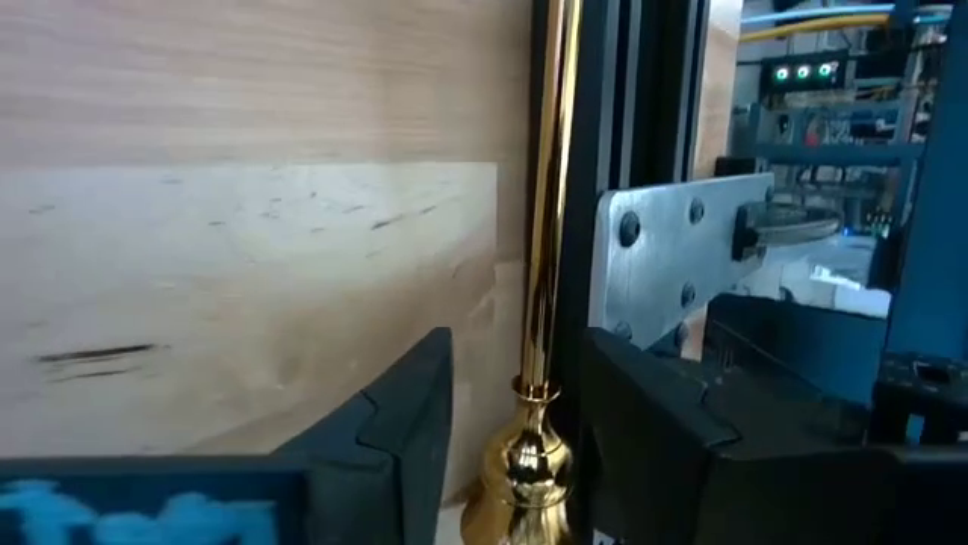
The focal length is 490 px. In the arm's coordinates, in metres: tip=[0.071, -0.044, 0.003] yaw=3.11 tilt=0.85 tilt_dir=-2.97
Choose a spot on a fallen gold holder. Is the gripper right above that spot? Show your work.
Fallen gold holder: at (546, 227)
Where the gripper would land: (518, 349)
Error right in the image ≈ 0.009 m
Error up in the image ≈ 0.026 m
Image right, in the arm's axes = (cos(yaw), sin(yaw)) = (cos(3.11), sin(3.11)) = (-1.000, 0.032)
Image up, in the arm's axes = (-sin(yaw), cos(yaw)) = (-0.032, -1.000)
Move = error right × image right + error up × image up = 0.009 × (-1.000, 0.032) + 0.026 × (-0.032, -1.000) = (-0.010, -0.026) m
Target = tip + move = (0.071, -0.044) + (-0.010, -0.026) = (0.061, -0.070) m
Distance to move = √((-0.010)² + (-0.026)²) = 0.028 m
Lined up (within 0.02 m)? 0.028 ≥ 0.02, so no
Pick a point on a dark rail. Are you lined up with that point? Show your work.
Dark rail: at (620, 123)
Where the gripper would land: (518, 349)
Error right in the image ≈ 0.042 m
Error up in the image ≈ 0.051 m
Image right, in the arm's axes = (cos(yaw), sin(yaw)) = (cos(3.11), sin(3.11)) = (-1.000, 0.032)
Image up, in the arm's axes = (-sin(yaw), cos(yaw)) = (-0.032, -1.000)
Move = error right × image right + error up × image up = 0.042 × (-1.000, 0.032) + 0.051 × (-0.032, -1.000) = (-0.044, -0.050) m
Target = tip + move = (0.071, -0.044) + (-0.044, -0.050) = (0.027, -0.094) m
Distance to move = √((-0.044)² + (-0.050)²) = 0.067 m
Lined up (within 0.02 m)? 0.067 ≥ 0.02, so no
